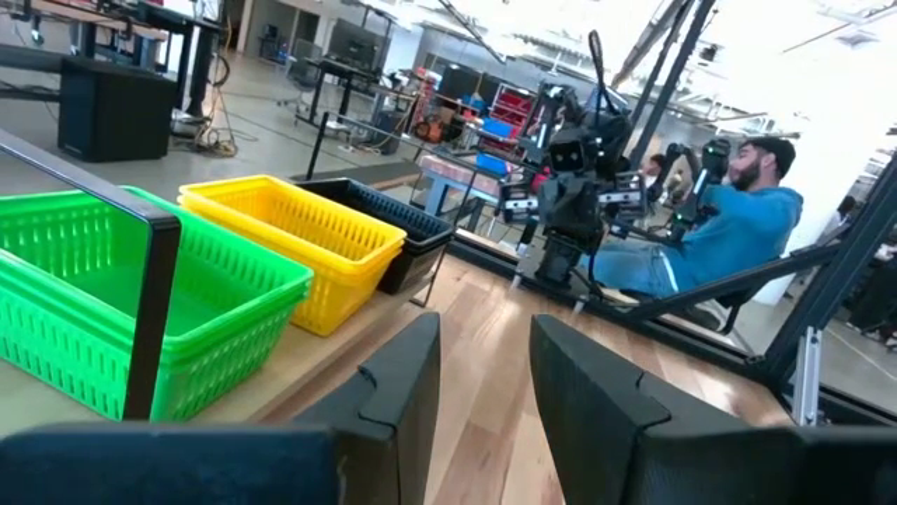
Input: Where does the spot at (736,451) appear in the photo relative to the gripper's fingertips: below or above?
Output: The spot at (736,451) appears below the gripper's fingertips in the photo.
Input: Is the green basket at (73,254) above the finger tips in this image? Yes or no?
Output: Yes.
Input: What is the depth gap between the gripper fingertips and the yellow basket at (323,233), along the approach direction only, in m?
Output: The yellow basket at (323,233) is 0.311 m ahead.
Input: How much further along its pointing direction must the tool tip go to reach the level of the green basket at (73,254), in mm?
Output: About 170 mm along the axis.
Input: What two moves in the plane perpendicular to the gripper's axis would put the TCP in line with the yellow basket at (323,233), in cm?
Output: It's 13.2 cm left and 7.0 cm down in the gripper's frame.
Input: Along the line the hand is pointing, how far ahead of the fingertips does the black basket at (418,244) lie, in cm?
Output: Still 33.5 cm.
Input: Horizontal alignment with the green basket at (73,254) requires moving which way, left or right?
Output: Hmm, left.
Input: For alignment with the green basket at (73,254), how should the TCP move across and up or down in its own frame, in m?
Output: To line the gripper up with the green basket at (73,254) in its own frame, it should move 0.250 m left and 0.040 m down.
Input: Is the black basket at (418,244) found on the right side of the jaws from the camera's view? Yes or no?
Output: No
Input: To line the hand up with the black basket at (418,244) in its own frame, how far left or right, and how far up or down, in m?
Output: To line the gripper up with the black basket at (418,244) in its own frame, it should move 0.045 m left and 0.089 m down.
